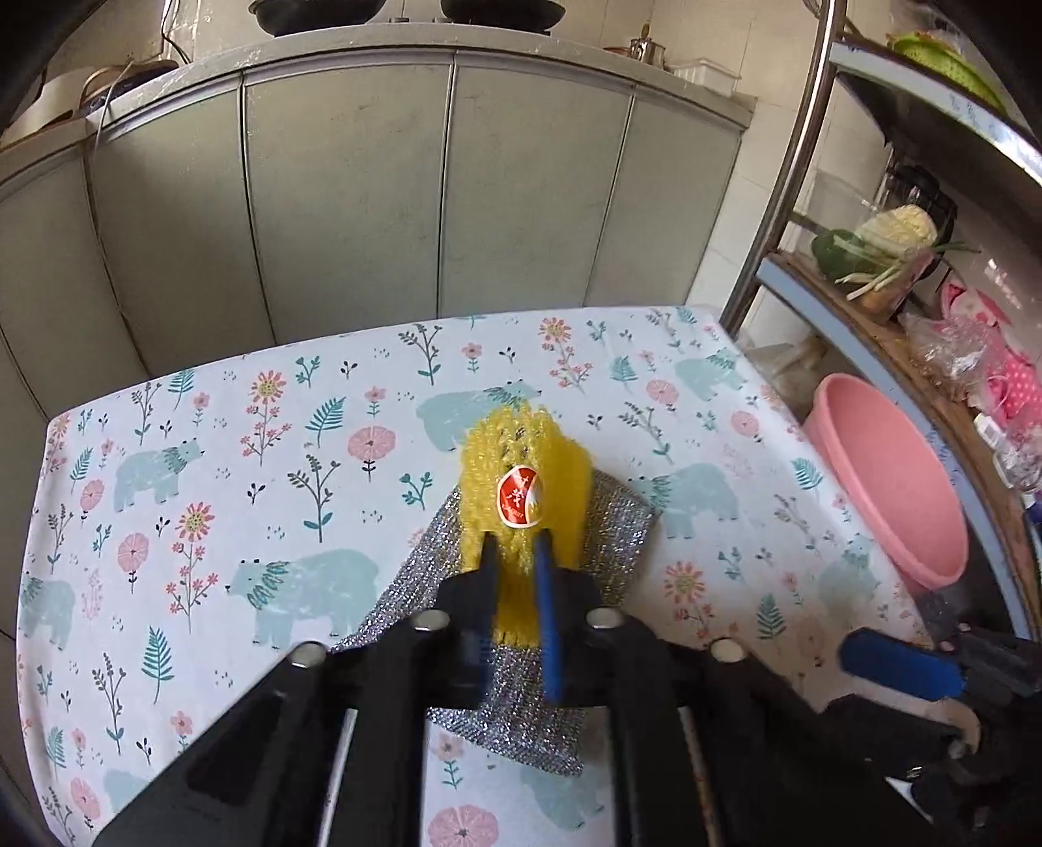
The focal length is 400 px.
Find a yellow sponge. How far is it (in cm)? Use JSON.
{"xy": [512, 436], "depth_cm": 13.0}
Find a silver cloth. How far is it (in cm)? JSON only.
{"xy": [512, 724], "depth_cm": 10.4}
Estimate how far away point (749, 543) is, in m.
0.172
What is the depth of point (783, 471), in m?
0.207
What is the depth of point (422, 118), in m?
0.547
